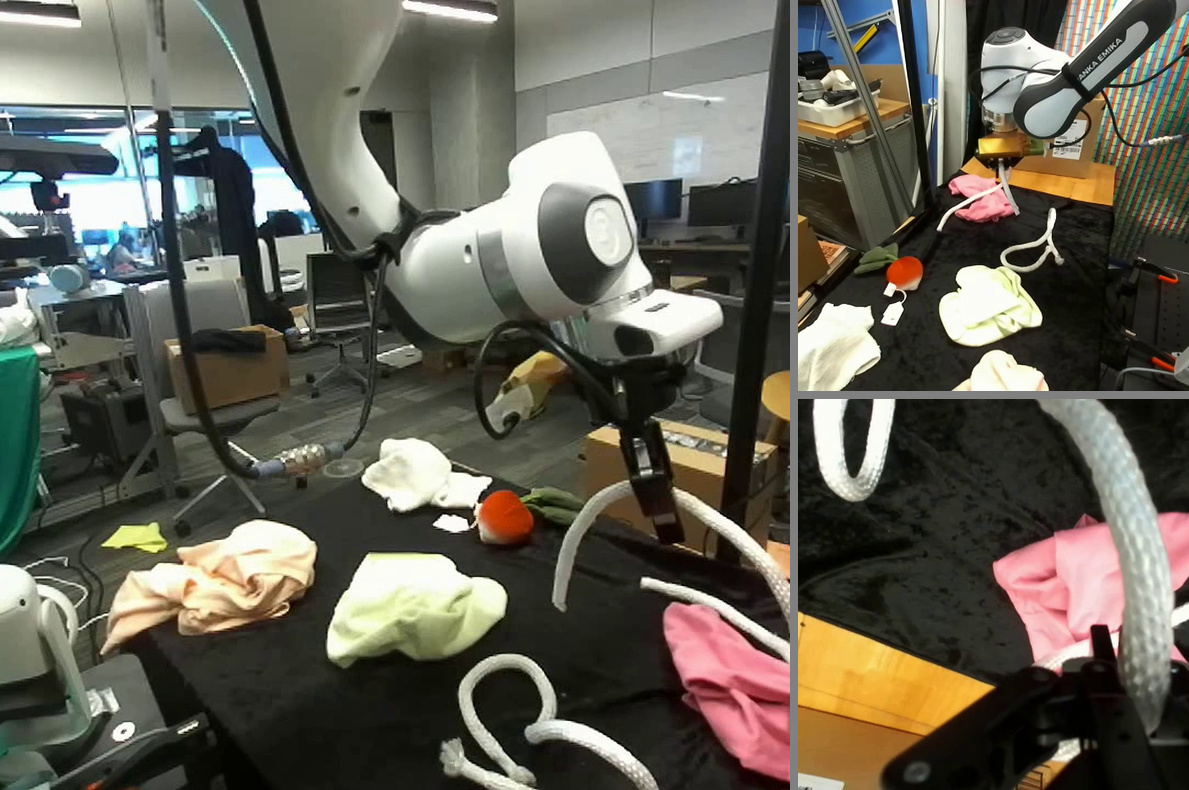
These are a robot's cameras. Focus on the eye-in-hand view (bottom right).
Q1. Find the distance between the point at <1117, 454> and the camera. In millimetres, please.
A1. around 117 millimetres

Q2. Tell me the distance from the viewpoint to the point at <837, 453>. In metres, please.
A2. around 0.231 metres

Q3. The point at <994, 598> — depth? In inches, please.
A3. around 15.1 inches

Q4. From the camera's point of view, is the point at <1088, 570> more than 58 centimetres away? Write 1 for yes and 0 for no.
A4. 0

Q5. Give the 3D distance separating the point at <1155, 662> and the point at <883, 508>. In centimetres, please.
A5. around 28.6 centimetres

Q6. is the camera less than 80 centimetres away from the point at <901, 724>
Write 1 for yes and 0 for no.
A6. 1

